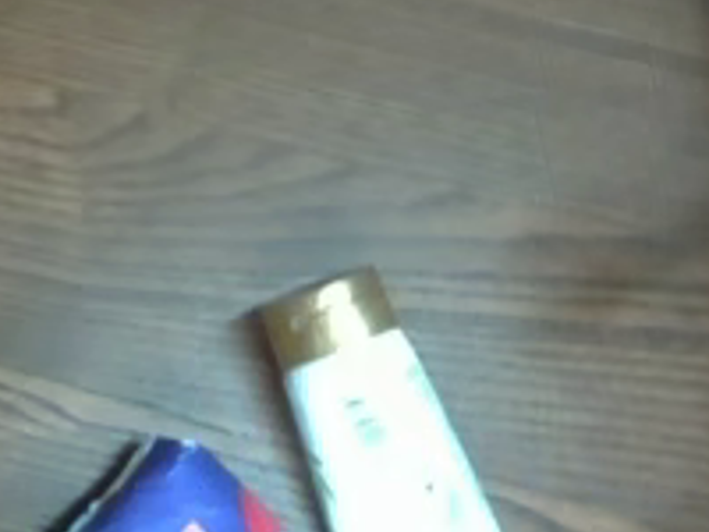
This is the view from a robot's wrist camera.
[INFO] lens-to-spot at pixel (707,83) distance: 57.2cm.
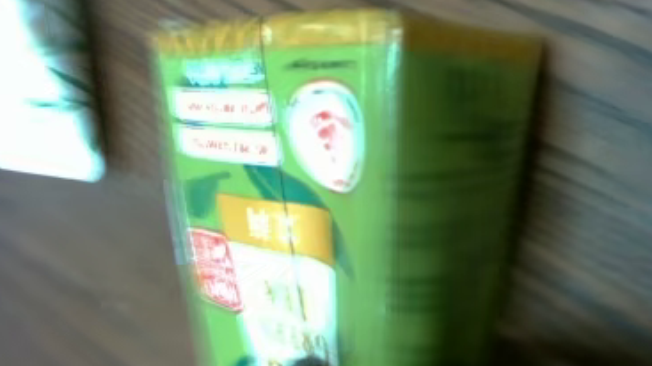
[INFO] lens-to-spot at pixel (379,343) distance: 8.4cm.
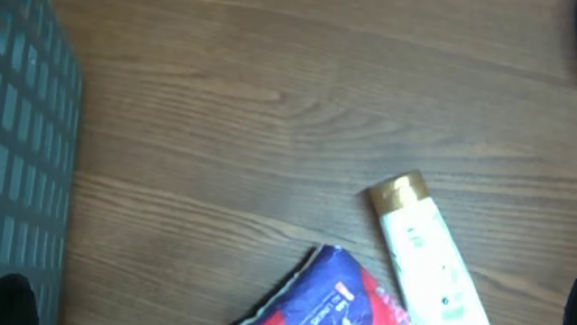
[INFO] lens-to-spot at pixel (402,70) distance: 51.4cm.
